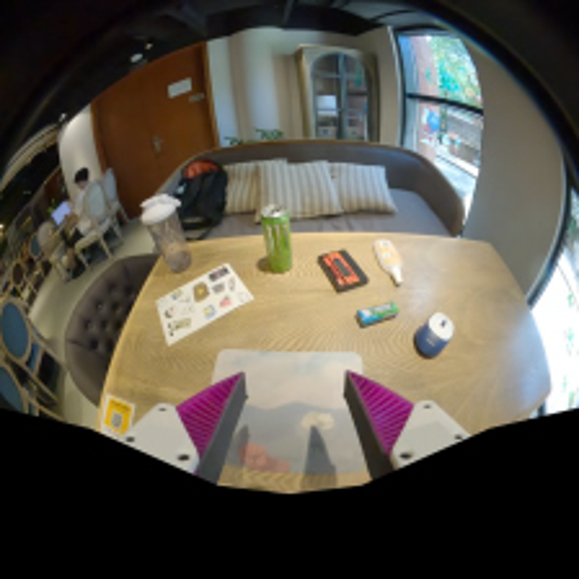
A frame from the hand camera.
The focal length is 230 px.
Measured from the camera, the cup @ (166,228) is 47.5 cm away.
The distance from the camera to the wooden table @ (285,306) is 46.8 cm.
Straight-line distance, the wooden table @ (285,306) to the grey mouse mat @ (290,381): 16.3 cm.
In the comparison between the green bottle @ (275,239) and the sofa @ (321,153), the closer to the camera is the green bottle.
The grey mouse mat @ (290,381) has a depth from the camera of 35.6 cm.
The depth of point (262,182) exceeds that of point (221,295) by 68.0 cm.
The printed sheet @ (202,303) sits 48.9 cm from the camera.
